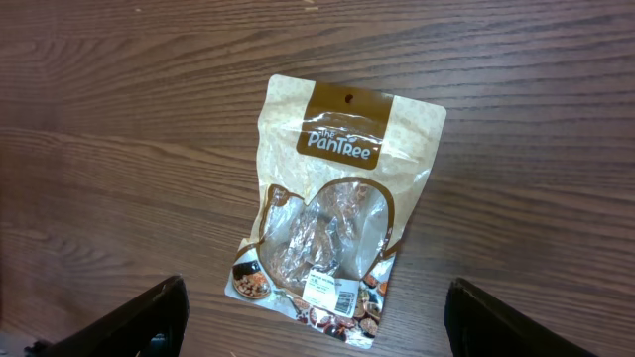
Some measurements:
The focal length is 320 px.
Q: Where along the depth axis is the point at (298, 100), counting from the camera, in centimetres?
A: roughly 28.4 centimetres
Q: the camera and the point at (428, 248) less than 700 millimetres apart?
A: yep
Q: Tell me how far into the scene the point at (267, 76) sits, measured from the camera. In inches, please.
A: roughly 12.5 inches
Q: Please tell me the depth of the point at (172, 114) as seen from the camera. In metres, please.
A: roughly 0.369 metres
